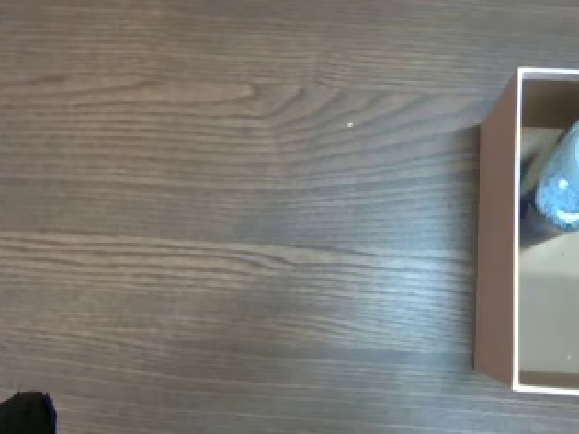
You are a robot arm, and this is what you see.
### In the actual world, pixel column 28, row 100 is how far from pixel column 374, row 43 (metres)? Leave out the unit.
0.270

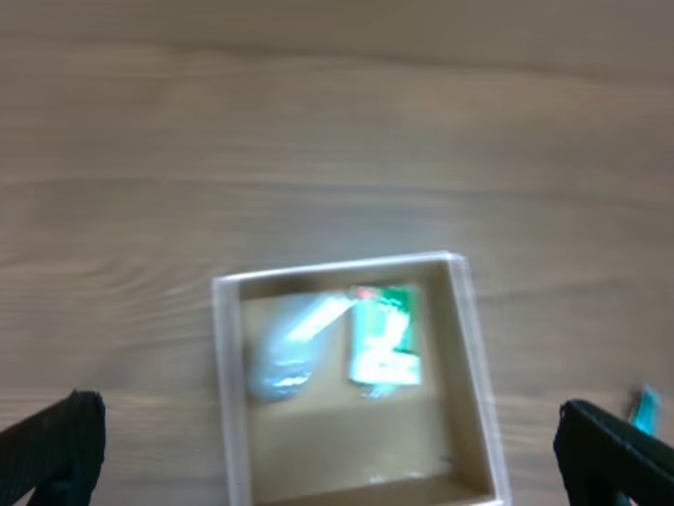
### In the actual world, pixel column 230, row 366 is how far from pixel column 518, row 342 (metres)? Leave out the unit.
0.283

